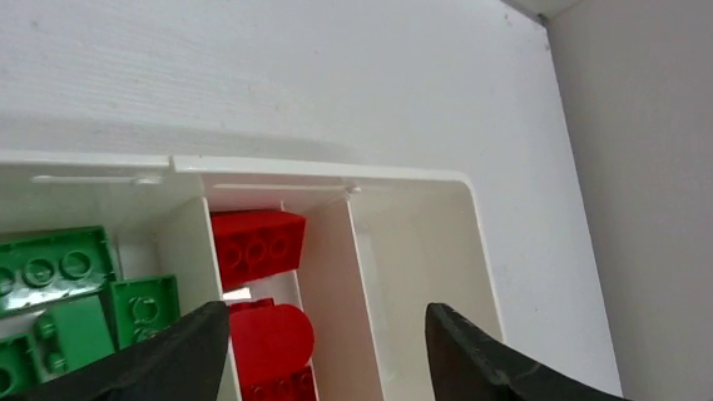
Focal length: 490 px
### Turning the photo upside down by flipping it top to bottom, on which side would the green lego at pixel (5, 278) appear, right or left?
left

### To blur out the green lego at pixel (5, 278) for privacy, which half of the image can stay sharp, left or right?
right

